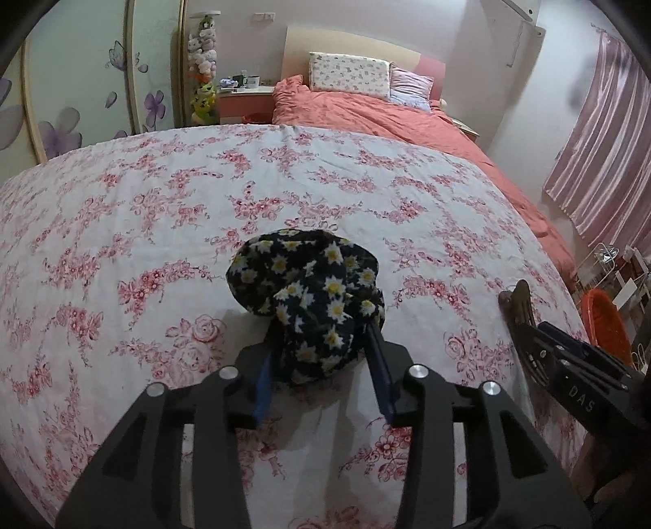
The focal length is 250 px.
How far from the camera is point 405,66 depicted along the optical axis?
1.602m

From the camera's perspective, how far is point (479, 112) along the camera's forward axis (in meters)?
2.059

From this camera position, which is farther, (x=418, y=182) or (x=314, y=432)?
(x=418, y=182)

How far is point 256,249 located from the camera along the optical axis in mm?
109

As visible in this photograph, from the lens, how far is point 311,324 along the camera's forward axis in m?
0.095

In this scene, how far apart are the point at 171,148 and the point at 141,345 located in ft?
0.846

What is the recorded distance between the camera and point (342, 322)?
100mm

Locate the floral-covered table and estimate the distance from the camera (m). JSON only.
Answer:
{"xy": [142, 228], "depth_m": 0.162}

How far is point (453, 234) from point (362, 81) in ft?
6.408

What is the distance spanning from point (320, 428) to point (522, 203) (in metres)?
1.439

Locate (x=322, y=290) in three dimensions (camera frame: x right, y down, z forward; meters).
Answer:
(-0.001, 0.010, 0.101)

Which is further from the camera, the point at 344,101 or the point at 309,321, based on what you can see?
the point at 344,101

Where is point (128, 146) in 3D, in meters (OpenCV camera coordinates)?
(-0.290, -0.176, 0.251)

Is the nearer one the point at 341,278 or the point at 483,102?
the point at 341,278

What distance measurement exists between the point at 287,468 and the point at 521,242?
0.339 meters

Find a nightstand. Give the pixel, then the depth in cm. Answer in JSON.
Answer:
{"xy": [244, 95], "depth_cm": 145.7}

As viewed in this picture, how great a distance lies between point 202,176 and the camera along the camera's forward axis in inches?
8.46

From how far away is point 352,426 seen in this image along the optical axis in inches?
4.17

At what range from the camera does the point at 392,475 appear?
9.0 centimetres
